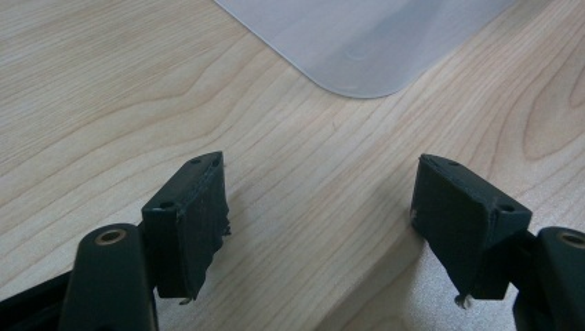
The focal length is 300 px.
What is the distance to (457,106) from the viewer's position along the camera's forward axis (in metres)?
0.164

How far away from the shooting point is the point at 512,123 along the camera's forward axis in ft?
0.523

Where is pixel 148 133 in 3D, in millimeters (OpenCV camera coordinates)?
(-75, -17, 155)

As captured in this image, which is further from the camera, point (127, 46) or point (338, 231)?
point (127, 46)

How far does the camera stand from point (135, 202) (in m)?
0.138

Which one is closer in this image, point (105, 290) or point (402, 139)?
point (105, 290)

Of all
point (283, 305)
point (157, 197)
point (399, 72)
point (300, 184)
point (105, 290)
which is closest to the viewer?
point (105, 290)

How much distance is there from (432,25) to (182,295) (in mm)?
205

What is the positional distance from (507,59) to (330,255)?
16.2 centimetres

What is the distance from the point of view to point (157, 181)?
0.468 feet

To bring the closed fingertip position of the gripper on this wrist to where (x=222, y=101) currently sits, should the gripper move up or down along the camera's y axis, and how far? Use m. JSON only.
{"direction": "up", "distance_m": 0.043}

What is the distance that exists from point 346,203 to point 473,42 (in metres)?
0.138

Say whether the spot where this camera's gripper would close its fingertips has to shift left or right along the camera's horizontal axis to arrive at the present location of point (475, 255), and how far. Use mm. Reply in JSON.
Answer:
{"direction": "right", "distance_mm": 36}

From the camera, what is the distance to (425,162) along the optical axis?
96 millimetres

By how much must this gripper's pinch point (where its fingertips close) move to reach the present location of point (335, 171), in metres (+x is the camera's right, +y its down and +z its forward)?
(0.011, -0.005, 0.032)

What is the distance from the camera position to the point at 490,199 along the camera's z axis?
0.074 metres

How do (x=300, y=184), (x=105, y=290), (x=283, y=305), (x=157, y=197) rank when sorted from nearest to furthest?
1. (x=105, y=290)
2. (x=157, y=197)
3. (x=283, y=305)
4. (x=300, y=184)

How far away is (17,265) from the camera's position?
0.125 metres

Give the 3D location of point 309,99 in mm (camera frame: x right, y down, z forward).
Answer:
(9, -36, 165)

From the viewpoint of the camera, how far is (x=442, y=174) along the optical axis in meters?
0.088

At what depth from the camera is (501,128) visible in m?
0.158

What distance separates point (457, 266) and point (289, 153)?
0.089 m

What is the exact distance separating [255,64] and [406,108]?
0.294 feet

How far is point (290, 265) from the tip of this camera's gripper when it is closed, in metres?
0.038

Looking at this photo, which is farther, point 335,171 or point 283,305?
point 335,171

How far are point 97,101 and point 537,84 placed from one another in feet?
0.819

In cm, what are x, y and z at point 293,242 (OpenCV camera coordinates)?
(0.0, 3.3, 13.0)
